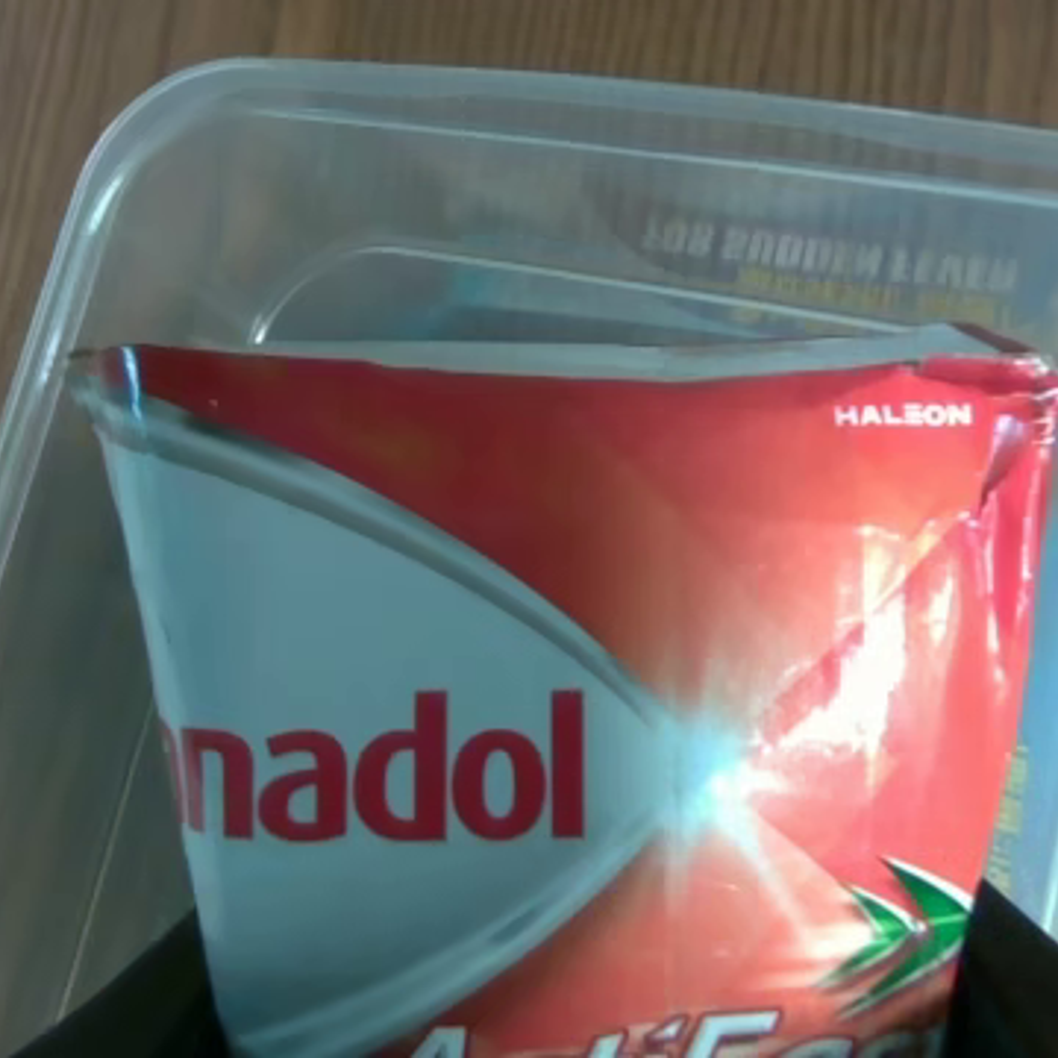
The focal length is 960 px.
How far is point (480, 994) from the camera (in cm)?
6.0
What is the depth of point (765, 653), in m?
0.06
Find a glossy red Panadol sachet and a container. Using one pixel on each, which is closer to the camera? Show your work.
Glossy red Panadol sachet: at (586, 601), depth ≈ 6.0 cm
Container: at (900, 236), depth ≈ 18.6 cm
Compare the depths: 6.0 < 18.6
Closer to the camera: glossy red Panadol sachet
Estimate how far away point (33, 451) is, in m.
0.23
